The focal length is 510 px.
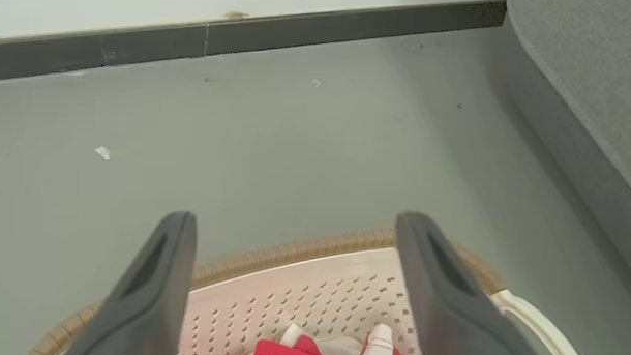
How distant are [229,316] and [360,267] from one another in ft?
0.282

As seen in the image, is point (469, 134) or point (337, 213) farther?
point (469, 134)

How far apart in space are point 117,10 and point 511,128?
1.452 ft

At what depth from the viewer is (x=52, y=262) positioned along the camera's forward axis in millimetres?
400

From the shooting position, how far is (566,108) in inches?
19.34

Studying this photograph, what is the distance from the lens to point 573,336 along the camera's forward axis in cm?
46.5

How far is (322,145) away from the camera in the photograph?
51.8 centimetres

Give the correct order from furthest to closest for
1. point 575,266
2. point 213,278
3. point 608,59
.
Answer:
point 575,266
point 608,59
point 213,278

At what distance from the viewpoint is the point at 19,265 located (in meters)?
0.392

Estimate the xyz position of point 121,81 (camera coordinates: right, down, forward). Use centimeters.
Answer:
(-19.6, -9.7, 50.5)

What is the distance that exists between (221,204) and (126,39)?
19.7 centimetres

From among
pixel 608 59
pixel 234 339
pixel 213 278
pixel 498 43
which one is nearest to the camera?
pixel 213 278

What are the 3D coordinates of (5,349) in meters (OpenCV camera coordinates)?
(-0.222, 0.124, 0.360)

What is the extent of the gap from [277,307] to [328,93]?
289mm

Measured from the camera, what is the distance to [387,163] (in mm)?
525

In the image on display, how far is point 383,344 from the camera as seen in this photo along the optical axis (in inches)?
14.11

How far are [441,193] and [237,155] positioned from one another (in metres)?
0.208

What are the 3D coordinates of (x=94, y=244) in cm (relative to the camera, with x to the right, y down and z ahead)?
(-18.1, 5.5, 41.4)

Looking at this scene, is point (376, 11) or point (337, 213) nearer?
point (337, 213)

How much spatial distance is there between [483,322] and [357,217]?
0.405m

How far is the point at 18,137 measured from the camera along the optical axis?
448 millimetres

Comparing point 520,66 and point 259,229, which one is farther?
point 520,66

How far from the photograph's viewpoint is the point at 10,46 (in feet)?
1.496
